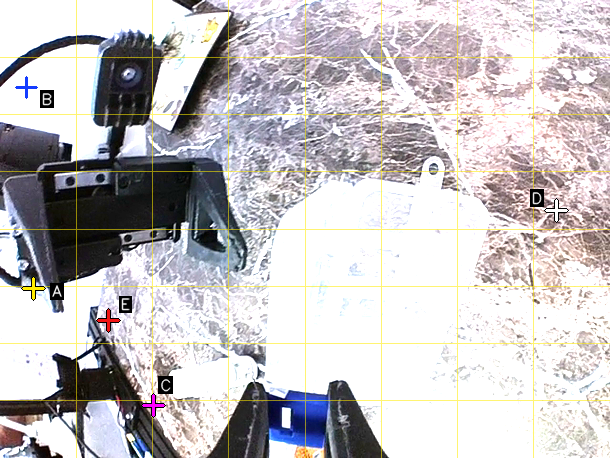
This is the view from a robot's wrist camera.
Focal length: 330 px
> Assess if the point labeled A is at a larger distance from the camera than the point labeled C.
nope
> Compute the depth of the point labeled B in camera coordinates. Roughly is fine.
Somewhere near 42 centimetres.
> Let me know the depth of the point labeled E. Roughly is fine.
It's 56 centimetres away.
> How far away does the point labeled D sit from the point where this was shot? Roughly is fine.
Estimated at 16 centimetres.
